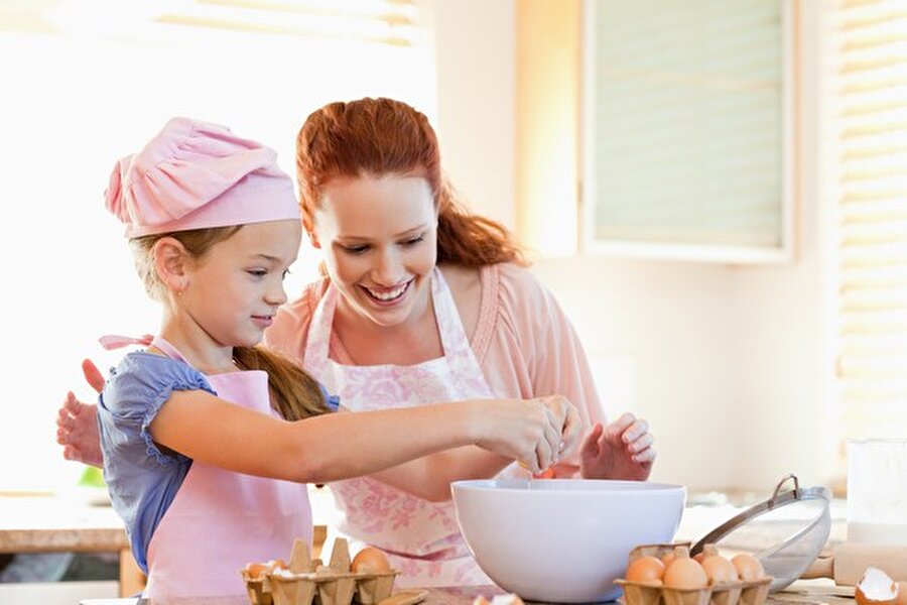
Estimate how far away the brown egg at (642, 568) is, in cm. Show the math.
Opposite edges: (626, 570), (665, 570)
Physical size: about 4.2 cm
Apparent size = 665 - 626 = 39 px
Focal length: about 2350 px
Depth = focal length * physical size / apparent size = 2350 * 4.2 / 39 = 253.1 cm
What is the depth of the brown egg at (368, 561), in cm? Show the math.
Opposite edges: (350, 564), (391, 565)
Physical size: about 4.5 cm
Apparent size = sqrt((391 - 350)^2 + (565 - 564)^2) = 41 px
Depth = focal length * physical size / apparent size = 2350 * 4.5 / 41 = 257.9 cm
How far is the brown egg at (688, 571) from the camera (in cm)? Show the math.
Opposite edges: (663, 576), (707, 577)
Physical size: about 4.8 cm
Apparent size = sqrt((707 - 663)^2 + (577 - 576)^2) = 44 px
Depth = focal length * physical size / apparent size = 2350 * 4.8 / 44 = 256.4 cm
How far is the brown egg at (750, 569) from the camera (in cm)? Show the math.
Opposite edges: (740, 552), (755, 581)
Physical size: about 3.5 cm
Apparent size = sqrt((755 - 740)^2 + (581 - 552)^2) = 33 px
Depth = focal length * physical size / apparent size = 2350 * 3.5 / 33 = 249.2 cm
